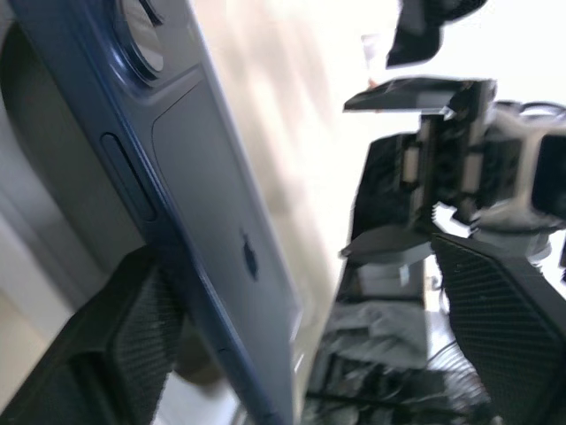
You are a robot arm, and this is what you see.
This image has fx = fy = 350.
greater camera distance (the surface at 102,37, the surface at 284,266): The surface at 284,266.
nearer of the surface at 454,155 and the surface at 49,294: The surface at 49,294.
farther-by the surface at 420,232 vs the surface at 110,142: 11.6 centimeters.
